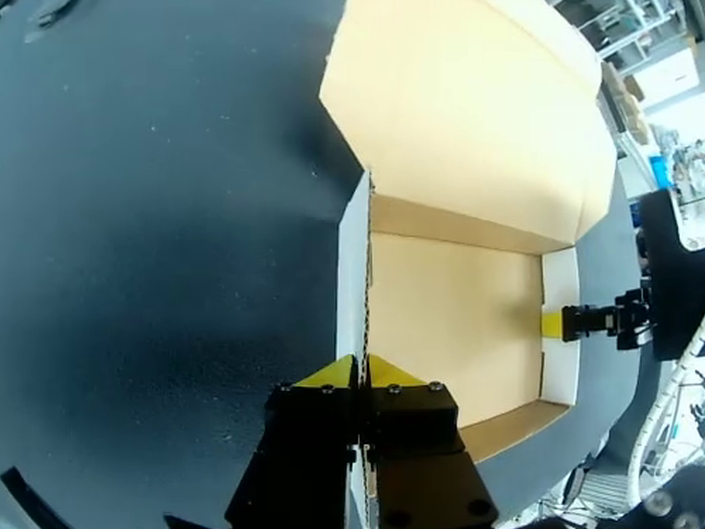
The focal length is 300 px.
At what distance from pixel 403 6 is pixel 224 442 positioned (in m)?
0.241

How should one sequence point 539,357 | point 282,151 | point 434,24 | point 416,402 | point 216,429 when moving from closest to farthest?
point 416,402, point 434,24, point 216,429, point 282,151, point 539,357

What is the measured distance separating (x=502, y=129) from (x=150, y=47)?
0.248 m

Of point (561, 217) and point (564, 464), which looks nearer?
point (561, 217)

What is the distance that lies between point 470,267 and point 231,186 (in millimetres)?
167

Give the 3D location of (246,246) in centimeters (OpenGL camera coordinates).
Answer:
(-5.6, 0.9, -15.0)

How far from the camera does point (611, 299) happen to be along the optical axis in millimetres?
322

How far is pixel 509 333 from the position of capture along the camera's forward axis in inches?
8.31

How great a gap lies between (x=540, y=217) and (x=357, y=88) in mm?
151

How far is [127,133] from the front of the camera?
127mm

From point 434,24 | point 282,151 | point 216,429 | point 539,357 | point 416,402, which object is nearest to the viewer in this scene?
point 416,402

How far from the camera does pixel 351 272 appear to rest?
0.131 metres

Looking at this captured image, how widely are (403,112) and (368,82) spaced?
0.022 meters

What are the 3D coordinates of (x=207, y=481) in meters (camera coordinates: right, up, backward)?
(-0.082, -0.124, -0.119)

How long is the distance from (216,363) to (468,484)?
0.419ft

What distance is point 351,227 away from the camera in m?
0.140

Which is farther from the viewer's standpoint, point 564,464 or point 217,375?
point 564,464

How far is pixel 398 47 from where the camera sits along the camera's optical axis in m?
0.109

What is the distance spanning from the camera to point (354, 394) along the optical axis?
89 millimetres

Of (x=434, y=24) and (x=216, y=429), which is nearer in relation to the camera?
(x=434, y=24)

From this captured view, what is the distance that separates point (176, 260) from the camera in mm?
134

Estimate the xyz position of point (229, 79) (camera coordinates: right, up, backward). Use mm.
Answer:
(-82, 120, -156)

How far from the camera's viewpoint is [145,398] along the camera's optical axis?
116mm
